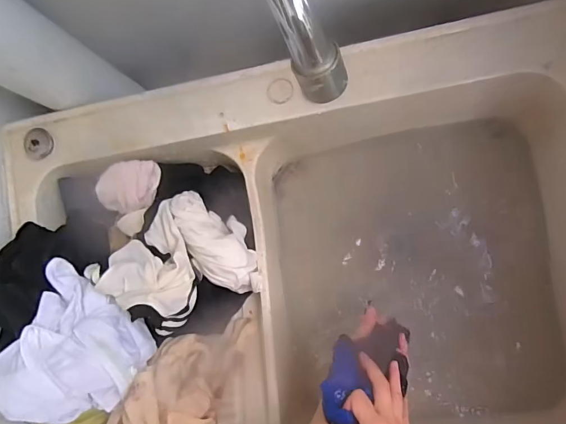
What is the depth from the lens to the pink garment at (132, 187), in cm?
61.8
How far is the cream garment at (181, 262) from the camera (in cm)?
57.9
